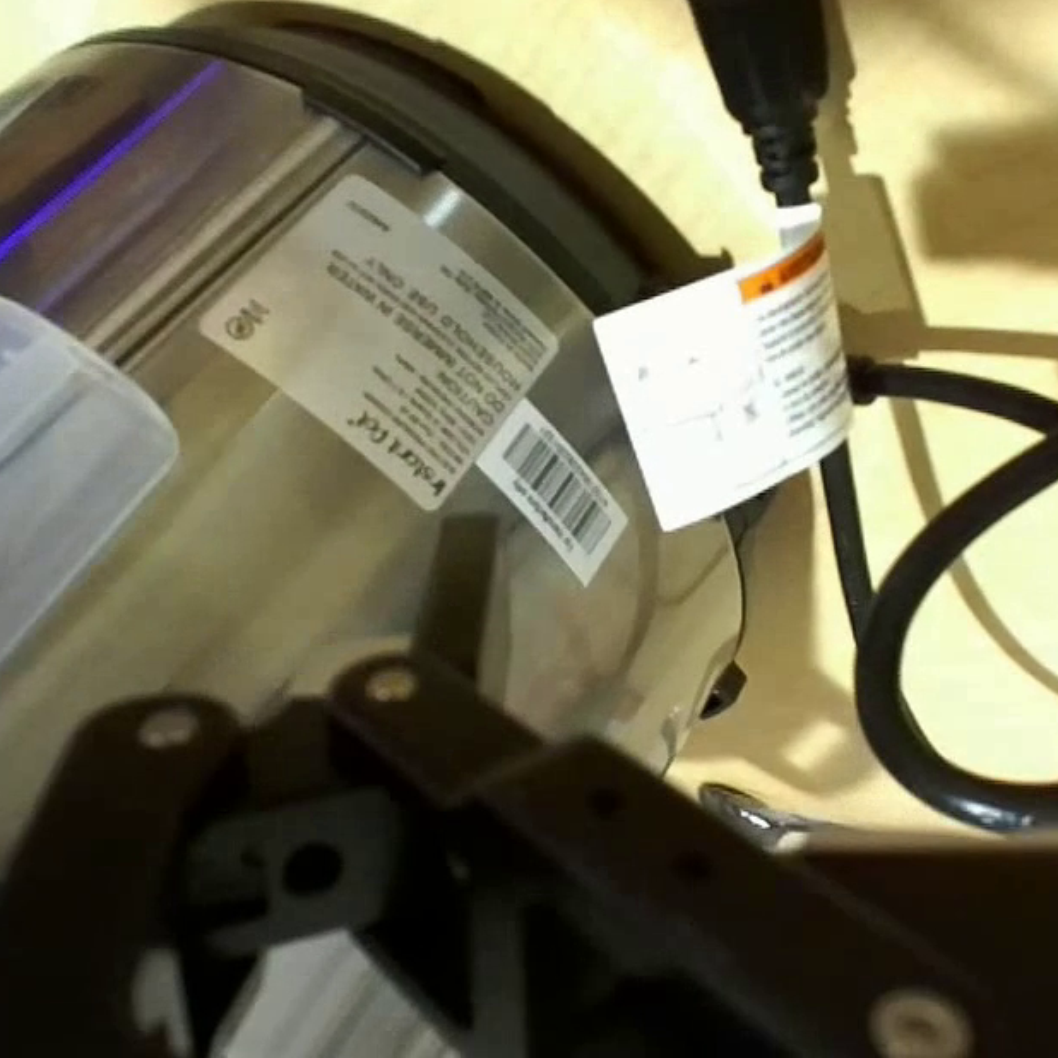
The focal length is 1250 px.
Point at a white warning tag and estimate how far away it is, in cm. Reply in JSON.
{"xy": [401, 344], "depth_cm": 26.4}
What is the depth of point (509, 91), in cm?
32.4
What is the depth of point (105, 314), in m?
0.24
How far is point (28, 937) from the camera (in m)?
0.08
